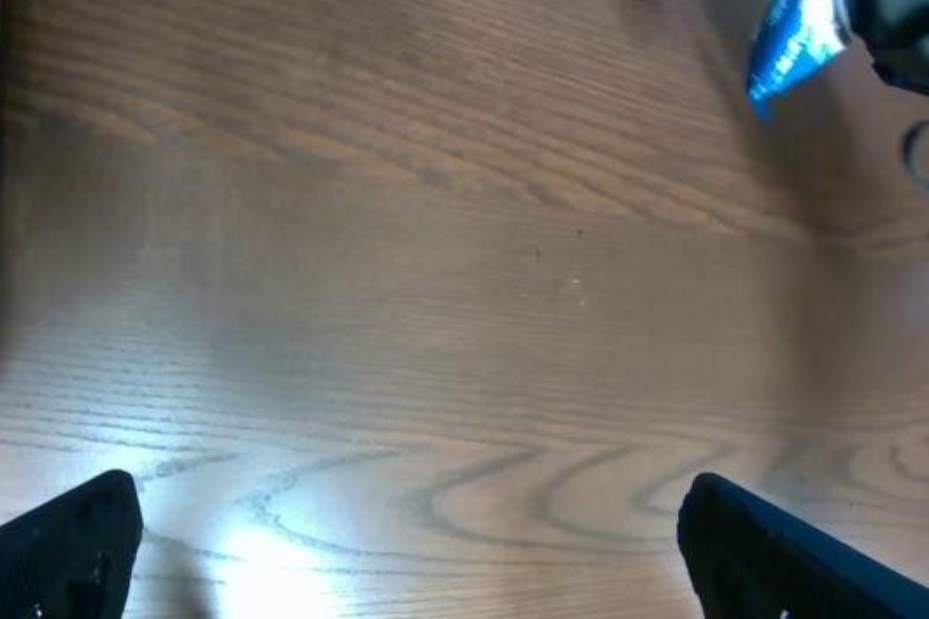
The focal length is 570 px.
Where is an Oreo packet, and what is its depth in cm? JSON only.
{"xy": [800, 37], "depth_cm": 25.5}
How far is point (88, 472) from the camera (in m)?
0.326
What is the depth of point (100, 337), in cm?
32.2
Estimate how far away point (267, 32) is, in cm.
33.4
